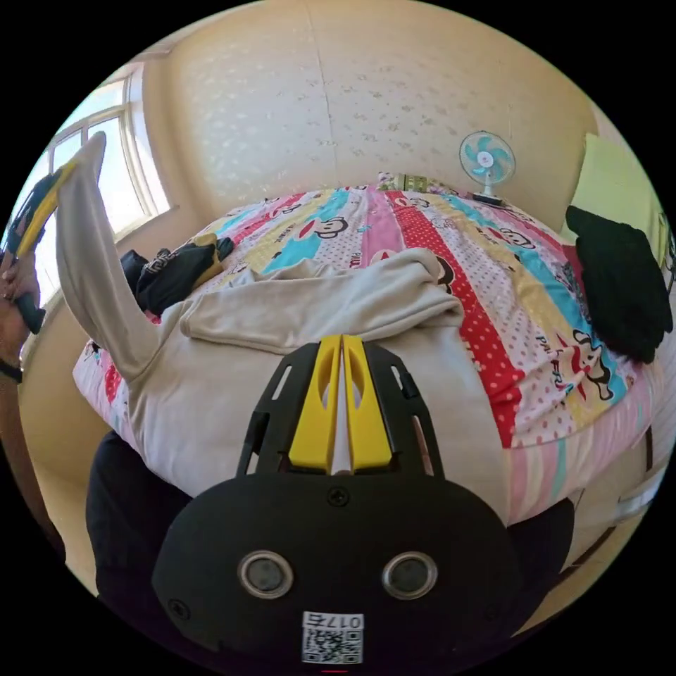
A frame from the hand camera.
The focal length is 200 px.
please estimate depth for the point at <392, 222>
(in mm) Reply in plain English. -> Maybe 560 millimetres.
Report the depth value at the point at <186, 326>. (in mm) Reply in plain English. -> Somewhere near 261 millimetres.
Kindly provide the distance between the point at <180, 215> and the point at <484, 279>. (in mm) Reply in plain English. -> About 2016 millimetres.
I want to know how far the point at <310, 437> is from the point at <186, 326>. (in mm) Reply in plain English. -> Somewhere around 311 millimetres.
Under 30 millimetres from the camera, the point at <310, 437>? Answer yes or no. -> no
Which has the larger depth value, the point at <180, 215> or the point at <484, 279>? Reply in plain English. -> The point at <180, 215>, I'd say.
